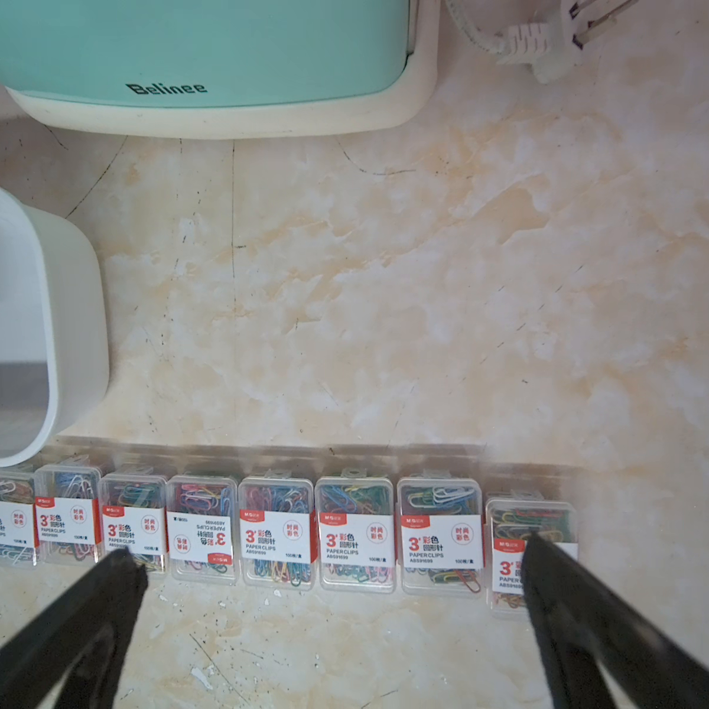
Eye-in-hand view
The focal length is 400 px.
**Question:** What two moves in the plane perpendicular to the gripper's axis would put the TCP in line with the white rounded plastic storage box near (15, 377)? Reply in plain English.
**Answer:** To center the white rounded plastic storage box near (15, 377) on the tool axis, the gripper moves 25.5 cm left and 7.7 cm down.

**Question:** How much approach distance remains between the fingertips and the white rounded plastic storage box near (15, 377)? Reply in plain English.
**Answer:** Along where the gripper points, the separation between its tips and the white rounded plastic storage box near (15, 377) is 20.8 cm.

